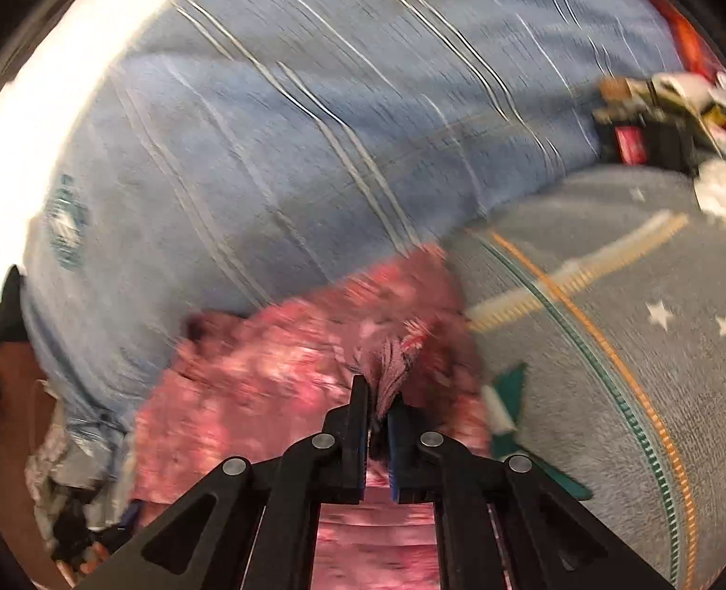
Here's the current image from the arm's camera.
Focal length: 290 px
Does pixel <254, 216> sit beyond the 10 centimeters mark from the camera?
Yes.
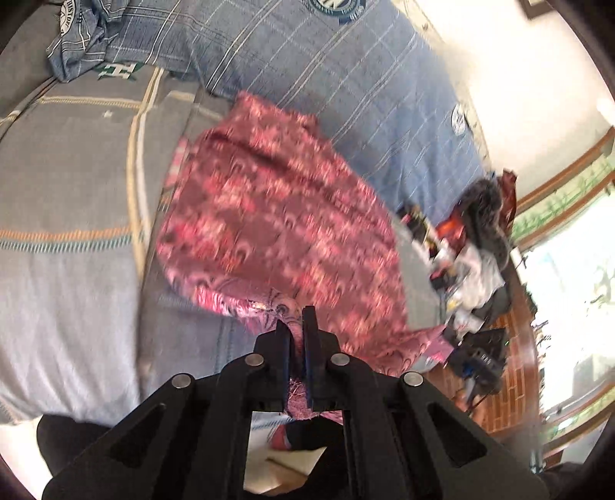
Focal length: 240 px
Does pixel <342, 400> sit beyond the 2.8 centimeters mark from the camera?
Yes.
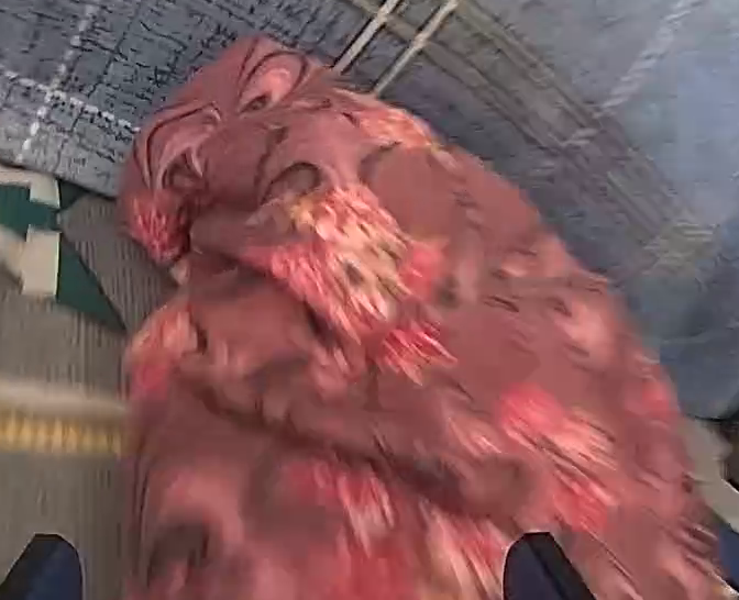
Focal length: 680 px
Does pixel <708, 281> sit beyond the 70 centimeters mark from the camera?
No.
